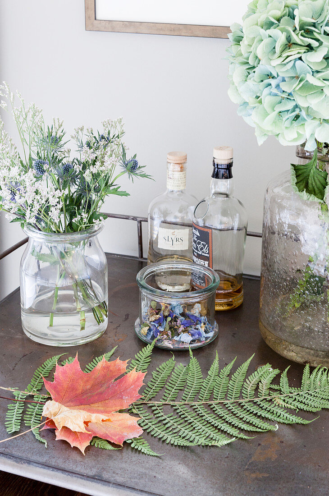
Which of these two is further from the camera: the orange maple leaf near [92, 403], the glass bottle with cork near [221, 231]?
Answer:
The glass bottle with cork.
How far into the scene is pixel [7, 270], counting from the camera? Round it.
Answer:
63 inches.
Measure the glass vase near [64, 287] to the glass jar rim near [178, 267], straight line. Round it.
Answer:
8 inches.
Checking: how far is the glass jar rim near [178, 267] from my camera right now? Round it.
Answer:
48 inches.
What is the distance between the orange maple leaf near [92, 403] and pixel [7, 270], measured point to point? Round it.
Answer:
26 inches.
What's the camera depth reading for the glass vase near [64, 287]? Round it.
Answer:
45 inches.
